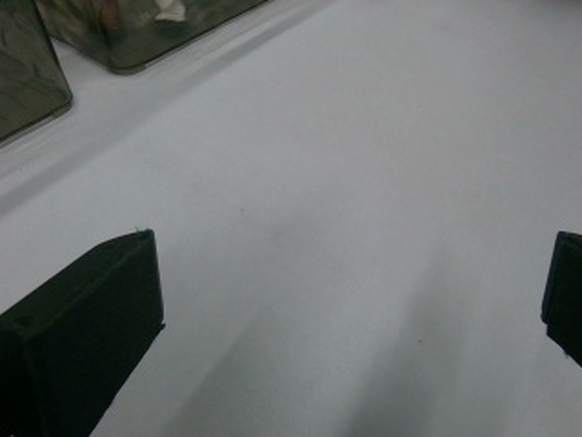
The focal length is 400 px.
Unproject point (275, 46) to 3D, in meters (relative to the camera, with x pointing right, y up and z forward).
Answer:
(-0.009, 0.102, 0.235)

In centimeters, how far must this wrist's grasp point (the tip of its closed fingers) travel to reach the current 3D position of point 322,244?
3.9

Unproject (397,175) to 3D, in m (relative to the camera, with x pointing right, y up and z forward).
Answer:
(0.049, 0.019, 0.177)

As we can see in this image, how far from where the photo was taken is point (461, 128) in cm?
20.3

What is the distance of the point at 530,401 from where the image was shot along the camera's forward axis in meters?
0.120

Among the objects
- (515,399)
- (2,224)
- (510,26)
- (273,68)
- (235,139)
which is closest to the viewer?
(515,399)

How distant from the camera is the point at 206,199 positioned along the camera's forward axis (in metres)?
0.159

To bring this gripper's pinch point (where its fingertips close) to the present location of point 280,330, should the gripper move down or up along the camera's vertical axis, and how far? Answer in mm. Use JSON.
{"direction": "down", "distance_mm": 30}

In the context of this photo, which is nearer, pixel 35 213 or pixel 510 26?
pixel 35 213

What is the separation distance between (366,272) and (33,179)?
134 mm

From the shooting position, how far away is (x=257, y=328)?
128 mm

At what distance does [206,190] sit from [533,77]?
22.2cm

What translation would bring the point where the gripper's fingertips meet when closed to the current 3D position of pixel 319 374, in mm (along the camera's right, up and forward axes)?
(-9, -42, 9)

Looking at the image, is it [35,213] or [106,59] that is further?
[106,59]

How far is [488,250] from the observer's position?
0.155 meters

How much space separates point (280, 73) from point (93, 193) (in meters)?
0.117

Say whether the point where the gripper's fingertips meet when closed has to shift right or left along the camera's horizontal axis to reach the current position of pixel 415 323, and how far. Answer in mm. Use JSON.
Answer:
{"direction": "right", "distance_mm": 25}

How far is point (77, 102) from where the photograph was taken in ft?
0.617

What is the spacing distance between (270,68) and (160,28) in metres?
0.058

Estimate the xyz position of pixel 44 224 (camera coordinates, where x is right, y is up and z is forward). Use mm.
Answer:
(-89, -2, 147)

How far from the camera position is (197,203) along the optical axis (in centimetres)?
15.8

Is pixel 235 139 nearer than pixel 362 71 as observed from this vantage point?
Yes

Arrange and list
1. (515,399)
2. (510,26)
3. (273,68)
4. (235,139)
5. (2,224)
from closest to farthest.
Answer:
(515,399) < (2,224) < (235,139) < (273,68) < (510,26)

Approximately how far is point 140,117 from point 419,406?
0.165 meters

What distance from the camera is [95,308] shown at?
0.224 ft

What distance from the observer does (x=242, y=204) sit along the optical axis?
15.9cm

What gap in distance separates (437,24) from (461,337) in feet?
0.769
